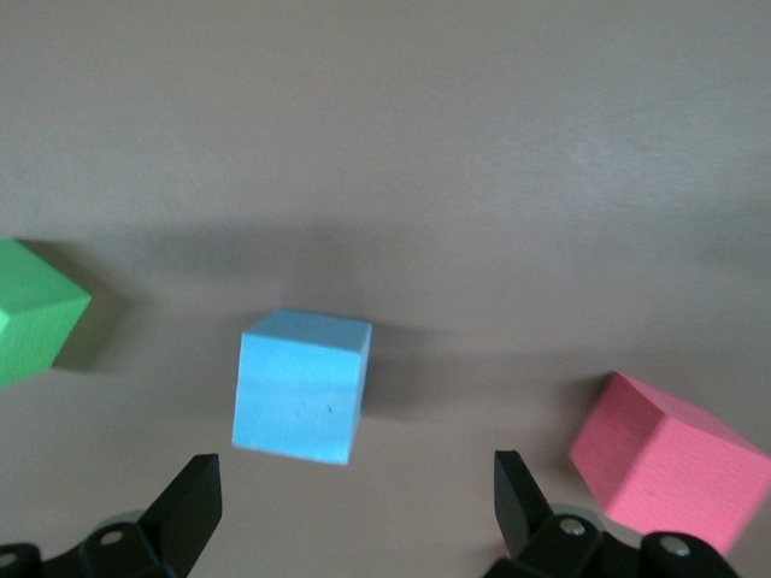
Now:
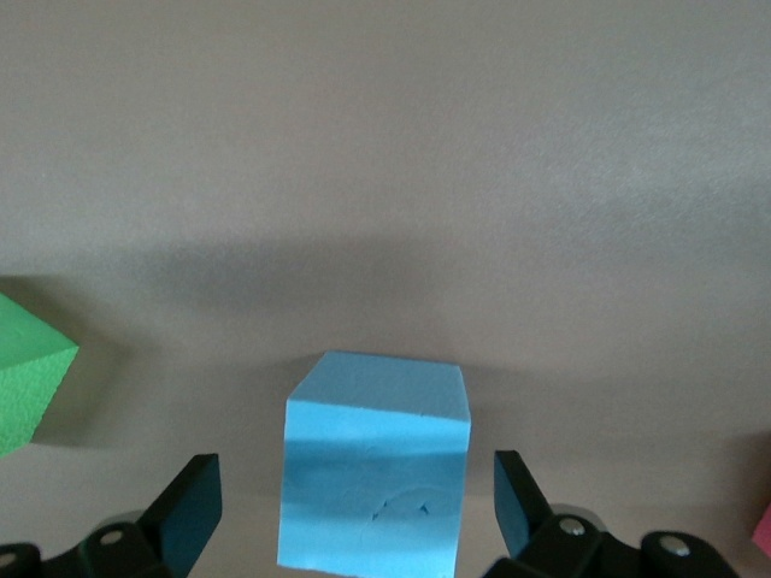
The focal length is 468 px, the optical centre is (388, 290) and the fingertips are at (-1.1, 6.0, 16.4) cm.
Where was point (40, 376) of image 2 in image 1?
[62, 317]
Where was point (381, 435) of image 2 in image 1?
[303, 360]
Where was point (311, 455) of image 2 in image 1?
[257, 371]
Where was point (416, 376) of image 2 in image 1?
[336, 327]
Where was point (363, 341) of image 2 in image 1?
[303, 302]
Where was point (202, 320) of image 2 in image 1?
[186, 281]
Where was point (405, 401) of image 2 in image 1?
[323, 340]
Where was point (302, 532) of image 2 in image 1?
[249, 422]
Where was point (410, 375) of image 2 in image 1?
[332, 326]
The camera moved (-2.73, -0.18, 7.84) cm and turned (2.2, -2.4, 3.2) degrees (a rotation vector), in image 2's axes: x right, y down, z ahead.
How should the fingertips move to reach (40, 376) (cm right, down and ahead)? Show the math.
Match in image 1: (62, 317)
Lens distortion: small
Corrected for the turn = (62, 317) rotated by (-2.2, 2.4, -3.2) degrees = (92, 351)
Disparity in x = 92 - 40 = 52 px
Pixels from centre = 92 - 388 = -296 px
Depth = (focal length * move right - pixels from centre * move ahead) / disparity = (468 * (-2.73) - (-296) * 7.84) / 52 = (-1277.64 - (-2320.64)) / 52 = 1043 / 52 = 20.1 cm
Right of the camera ~ -15.2 cm
Down from the camera ~ 3.7 cm
Offset = (right, down, depth) - fingertips = (-15.2, 3.7, 20.1) - (-1.1, 6.0, 16.4) = (-14.1, -2.3, 3.7) cm
Between the fingers? no
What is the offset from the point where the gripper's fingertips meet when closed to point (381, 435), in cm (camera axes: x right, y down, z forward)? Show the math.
Match in image 1: (303, 360)
Lens distortion: small
Corrected for the turn = (303, 360) rotated by (-2.2, 2.4, -3.2) degrees = (327, 382)
Disparity in x = 327 - 381 = -54 px
Pixels from centre = 327 - 388 = -61 px
Depth = (focal length * move right - pixels from centre * move ahead) / disparity = (468 * (-2.73) - (-61) * 7.84) / (-54) = (-1277.64 - (-478.24)) / (-54) = -799.4 / (-54) = 14.8 cm
Right of the camera = (x - centre x) * depth / focal length = (381 - 388) * 14.8 / 468 = -0.2 cm
Down from the camera = (y - centre y) * depth / focal length = (435 - 290) * 14.8 / 468 = 4.6 cm
Offset = (right, down, depth) - fingertips = (-0.2, 4.6, 14.8) - (-1.1, 6.0, 16.4) = (0.9, -1.4, -1.6) cm
Between the fingers? maybe
